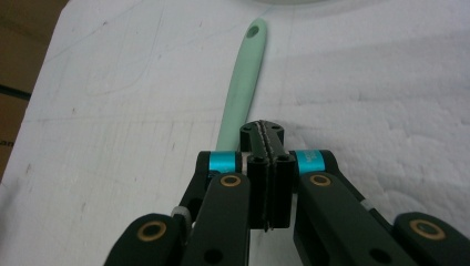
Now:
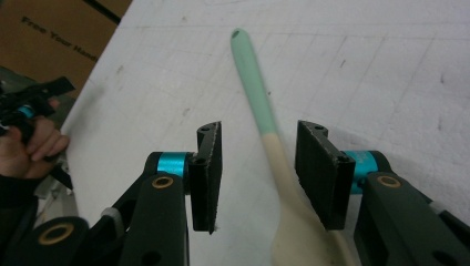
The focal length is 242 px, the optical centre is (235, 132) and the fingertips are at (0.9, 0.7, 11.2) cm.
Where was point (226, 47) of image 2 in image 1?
[105, 137]
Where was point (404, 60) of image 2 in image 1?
[203, 140]
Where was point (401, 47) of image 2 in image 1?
[201, 129]
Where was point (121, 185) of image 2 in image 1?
out of view
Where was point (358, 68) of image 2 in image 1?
[181, 149]
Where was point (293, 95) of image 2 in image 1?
[149, 179]
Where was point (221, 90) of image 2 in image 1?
[105, 181]
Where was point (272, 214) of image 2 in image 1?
out of view
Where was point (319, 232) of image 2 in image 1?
out of view
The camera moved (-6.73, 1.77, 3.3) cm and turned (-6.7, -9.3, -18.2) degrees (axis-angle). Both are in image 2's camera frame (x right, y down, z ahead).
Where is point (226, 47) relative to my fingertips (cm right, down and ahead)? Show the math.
Same point in image 1: (105, 137)
Lens distortion: small
Corrected for the turn = (105, 137) rotated by (6.7, 9.3, 18.2) degrees = (159, 77)
Disparity in x = 159 - 226 = -67 px
Pixels from centre = 159 - 235 = -76 px
Depth = (focal length × move right - pixels from centre × move ahead) / disparity = (242 × (-6.73) - (-76) × 3.3) / (-67) = (-1628.66 - (-250.8)) / (-67) = -1377.86 / (-67) = 20.6 cm
Right of the camera = (x - centre x) × depth / focal length = (226 - 235) × 20.6 / 242 = -0.8 cm
Down from the camera = (y - centre y) × depth / focal length = (47 - 132) × 20.6 / 242 = -7.2 cm
From the fingertips = (right, down, depth) - fingertips = (-0.8, -7.2, 20.6) - (0.9, 0.7, 11.2) = (-1.7, -7.9, 9.4) cm
Between the fingers? no
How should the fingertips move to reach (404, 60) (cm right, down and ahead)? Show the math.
Same point in image 1: (203, 140)
Lens distortion: small
Corrected for the turn = (203, 140) rotated by (6.7, 9.3, 18.2) degrees = (245, 108)
Disparity in x = 245 - 404 = -159 px
Pixels from centre = 245 - 235 = 10 px
Depth = (focal length × move right - pixels from centre × move ahead) / disparity = (242 × (-6.73) - 10 × 3.3) / (-159) = (-1628.66 - 33) / (-159) = -1661.66 / (-159) = 10.5 cm
Right of the camera = (x - centre x) × depth / focal length = (404 - 235) × 10.5 / 242 = 7.3 cm
Down from the camera = (y - centre y) × depth / focal length = (60 - 132) × 10.5 / 242 = -3.1 cm
From the fingertips = (right, down, depth) - fingertips = (7.3, -3.1, 10.5) - (0.9, 0.7, 11.2) = (6.4, -3.8, -0.7) cm
Between the fingers? no
